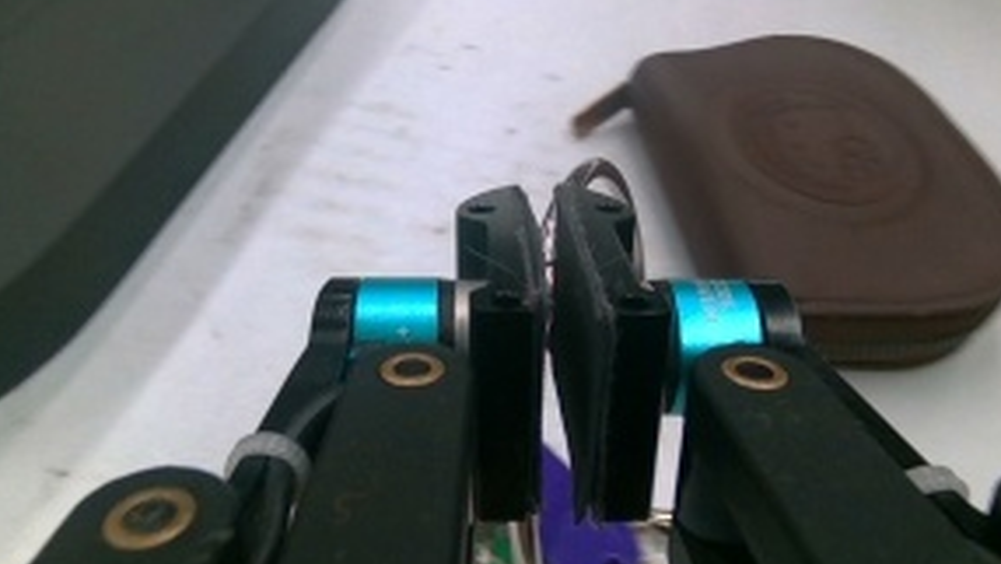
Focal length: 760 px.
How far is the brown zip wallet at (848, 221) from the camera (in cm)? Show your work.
True span: about 11.0 cm
Edge pixels: (697, 49), (956, 345)
Apparent span = sqrt((956 - 697)^2 + (345 - 49)^2) = 393 px
Distance from the camera = focal length * true span / apparent span = 760 * 11.0 / 393 = 21.3 cm
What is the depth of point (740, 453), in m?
0.063
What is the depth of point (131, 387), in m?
0.183
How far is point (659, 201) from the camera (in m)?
0.230
